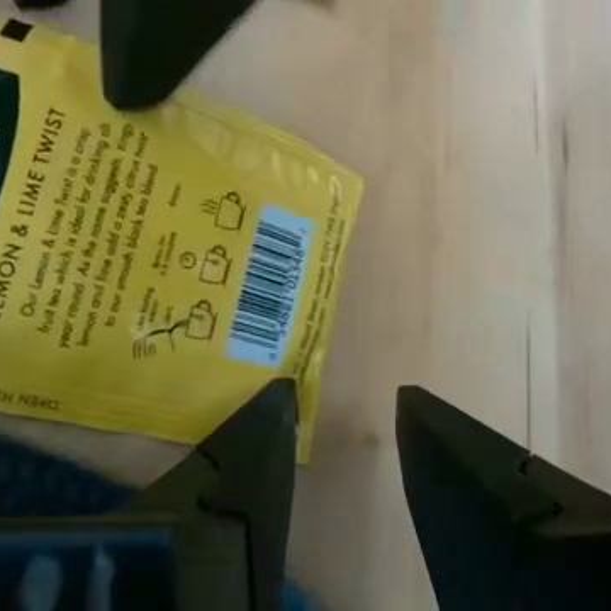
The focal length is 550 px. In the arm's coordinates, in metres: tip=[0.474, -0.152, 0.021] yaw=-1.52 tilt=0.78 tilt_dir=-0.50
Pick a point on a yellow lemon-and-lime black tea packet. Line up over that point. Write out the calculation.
Yellow lemon-and-lime black tea packet: at (117, 255)
Where the gripper would land: (345, 407)
Offset right in the image: about -0.047 m
Offset up in the image: about 0.023 m
Image right, in the arm's axes = (cos(yaw), sin(yaw)) = (cos(-1.52), sin(-1.52)) = (0.051, -0.999)
Image up, in the arm's axes = (-sin(yaw), cos(yaw)) = (0.999, 0.051)
Move = offset right * image right + offset up * image up = -0.047 * (0.051, -0.999) + 0.023 * (0.999, 0.051) = (0.021, 0.048) m
Goal = tip + move = (0.474, -0.152) + (0.021, 0.048) = (0.495, -0.104) m
Length of the move = sqrt(0.021^2 + 0.048^2) = 0.052 m
Lined up before the move (within 0.02 m)? 0.052 >= 0.02, so no
